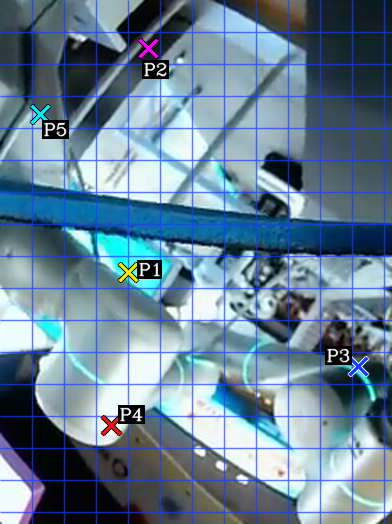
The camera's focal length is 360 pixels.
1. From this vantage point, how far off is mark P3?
42.0 cm
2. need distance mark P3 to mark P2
196.7 cm
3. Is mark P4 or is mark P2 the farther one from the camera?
mark P2
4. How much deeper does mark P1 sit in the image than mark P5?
116.7 cm
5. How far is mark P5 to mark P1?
119.2 cm
